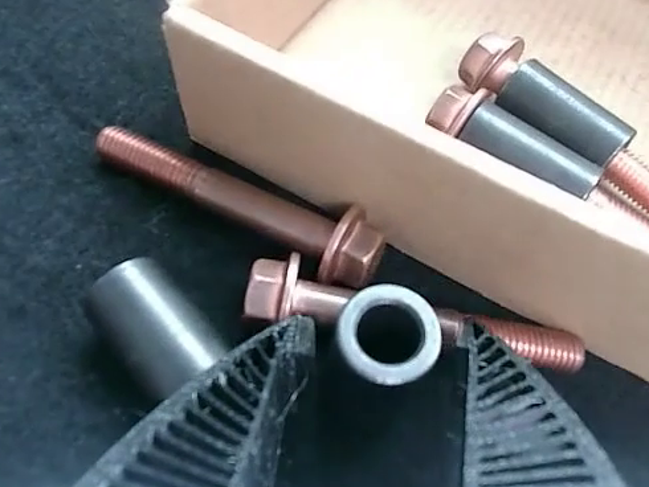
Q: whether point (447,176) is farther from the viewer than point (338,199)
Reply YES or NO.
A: NO
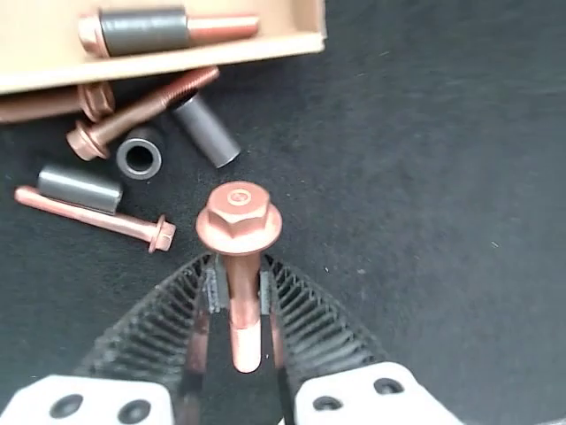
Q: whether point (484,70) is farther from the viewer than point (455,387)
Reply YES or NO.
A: NO
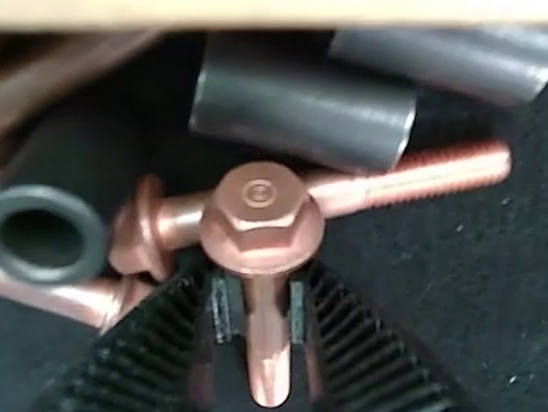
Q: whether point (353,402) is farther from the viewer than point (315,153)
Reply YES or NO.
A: NO
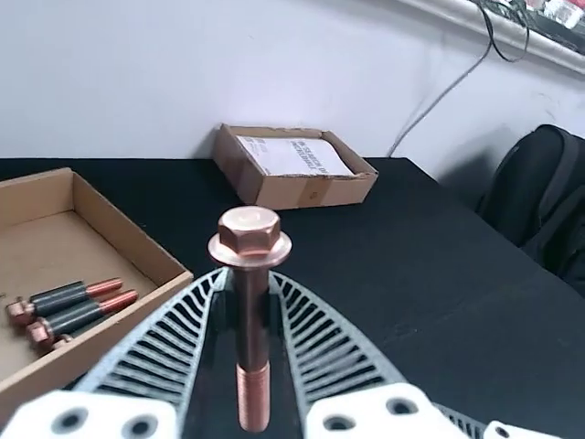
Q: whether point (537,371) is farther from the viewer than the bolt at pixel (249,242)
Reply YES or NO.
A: YES
